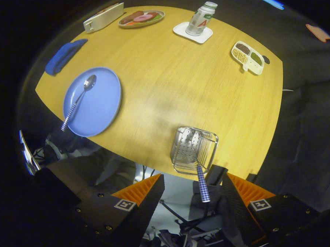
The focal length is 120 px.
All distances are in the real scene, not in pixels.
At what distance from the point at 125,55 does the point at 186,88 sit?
23.9 centimetres

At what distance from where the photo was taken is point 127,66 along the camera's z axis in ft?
1.04

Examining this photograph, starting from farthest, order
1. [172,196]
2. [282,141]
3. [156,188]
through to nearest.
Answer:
1. [172,196]
2. [282,141]
3. [156,188]

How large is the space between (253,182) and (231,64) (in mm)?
500

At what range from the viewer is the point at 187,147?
1.059 feet

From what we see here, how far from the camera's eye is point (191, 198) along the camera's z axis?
1.03 meters

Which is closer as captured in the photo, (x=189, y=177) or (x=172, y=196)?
(x=189, y=177)

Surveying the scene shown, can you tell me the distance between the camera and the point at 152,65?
318 mm

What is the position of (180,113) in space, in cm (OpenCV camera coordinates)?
(4.1, -3.2, 32.2)

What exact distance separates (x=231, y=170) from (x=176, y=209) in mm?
1169

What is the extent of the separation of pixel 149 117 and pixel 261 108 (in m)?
0.38

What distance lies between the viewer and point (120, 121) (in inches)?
12.58

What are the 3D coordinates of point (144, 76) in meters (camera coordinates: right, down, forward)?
(-0.066, -0.152, 0.318)

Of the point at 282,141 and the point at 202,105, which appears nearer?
the point at 202,105

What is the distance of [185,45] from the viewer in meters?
0.32

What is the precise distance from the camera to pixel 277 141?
40.8 cm

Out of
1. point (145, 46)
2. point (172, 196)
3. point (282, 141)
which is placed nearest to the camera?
point (145, 46)

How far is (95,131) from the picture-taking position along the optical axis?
1.000ft

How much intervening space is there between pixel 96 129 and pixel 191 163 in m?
0.29

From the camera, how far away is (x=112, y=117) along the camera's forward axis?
0.29m

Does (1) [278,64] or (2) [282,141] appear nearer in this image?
(1) [278,64]

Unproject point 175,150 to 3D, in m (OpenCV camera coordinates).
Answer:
(0.025, 0.079, 0.298)

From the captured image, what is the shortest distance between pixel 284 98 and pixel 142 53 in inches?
31.22
